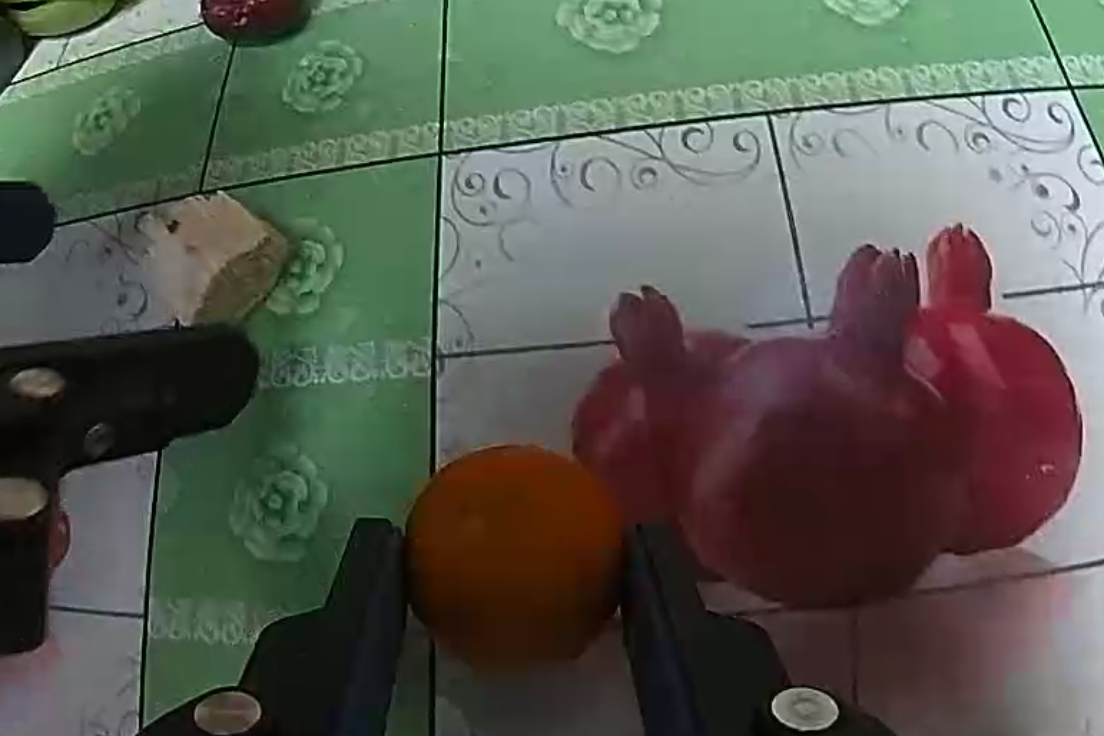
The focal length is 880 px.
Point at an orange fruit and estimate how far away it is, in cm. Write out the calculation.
Pixel: (511, 537)
Opposite edges: (508, 446), (521, 664)
Size in the image = √((521 - 508)² + (664 - 446)²) = 218 px
True size ≈ 3.0 cm
Depth = focal length × true size / size in the image = 880 × 3.0 / 218 = 12.1 cm
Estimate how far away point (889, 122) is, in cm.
16.0
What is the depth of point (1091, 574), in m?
0.116
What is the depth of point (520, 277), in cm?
16.6
